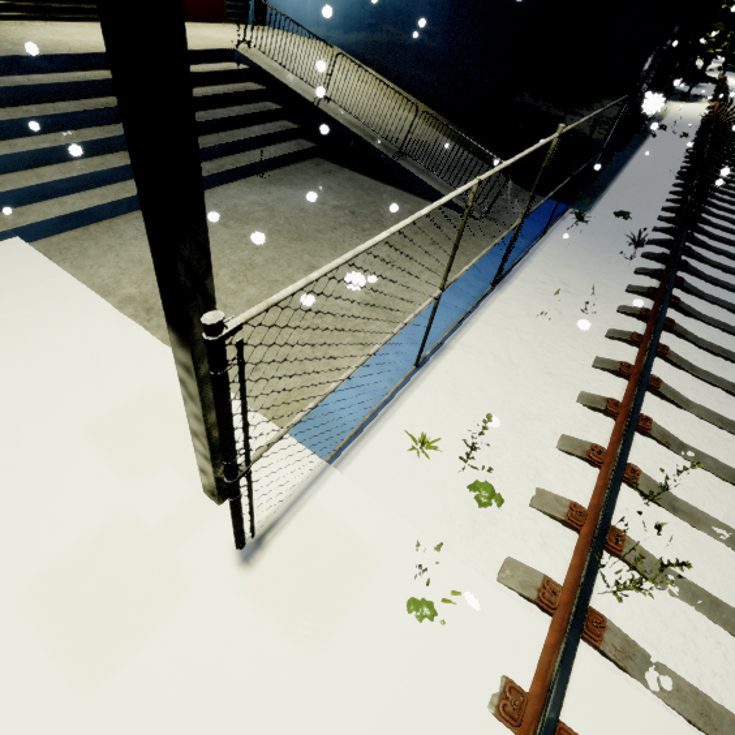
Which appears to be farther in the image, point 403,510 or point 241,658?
point 403,510

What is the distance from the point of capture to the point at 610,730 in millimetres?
2553

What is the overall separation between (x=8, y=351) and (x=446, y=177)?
7719mm

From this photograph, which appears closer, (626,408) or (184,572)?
(184,572)

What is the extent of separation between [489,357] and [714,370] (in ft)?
9.68

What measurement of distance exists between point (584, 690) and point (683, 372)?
4.11 meters

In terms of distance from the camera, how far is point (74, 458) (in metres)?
3.15

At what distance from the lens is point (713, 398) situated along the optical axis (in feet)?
16.5

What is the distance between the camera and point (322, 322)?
16.4 feet

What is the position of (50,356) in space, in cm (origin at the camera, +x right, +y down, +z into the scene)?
(-299, -11, 380)

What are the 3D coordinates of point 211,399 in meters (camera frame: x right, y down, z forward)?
(-0.88, 0.18, 2.33)

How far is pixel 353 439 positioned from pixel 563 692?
222 centimetres

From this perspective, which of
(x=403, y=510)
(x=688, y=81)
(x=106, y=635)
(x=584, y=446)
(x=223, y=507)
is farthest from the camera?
(x=688, y=81)

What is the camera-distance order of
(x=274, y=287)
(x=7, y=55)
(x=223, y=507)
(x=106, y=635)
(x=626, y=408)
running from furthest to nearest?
1. (x=7, y=55)
2. (x=274, y=287)
3. (x=626, y=408)
4. (x=223, y=507)
5. (x=106, y=635)

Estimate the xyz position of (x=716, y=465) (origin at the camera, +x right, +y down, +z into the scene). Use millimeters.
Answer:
(3399, 955, 4241)

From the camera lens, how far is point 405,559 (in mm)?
3044

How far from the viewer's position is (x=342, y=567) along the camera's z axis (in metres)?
2.92

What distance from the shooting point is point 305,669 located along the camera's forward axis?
2494 mm

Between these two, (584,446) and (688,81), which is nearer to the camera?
(584,446)

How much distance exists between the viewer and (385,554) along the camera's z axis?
3.05 m

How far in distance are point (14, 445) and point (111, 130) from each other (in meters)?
5.65

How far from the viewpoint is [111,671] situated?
2325 millimetres

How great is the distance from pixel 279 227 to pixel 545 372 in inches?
174
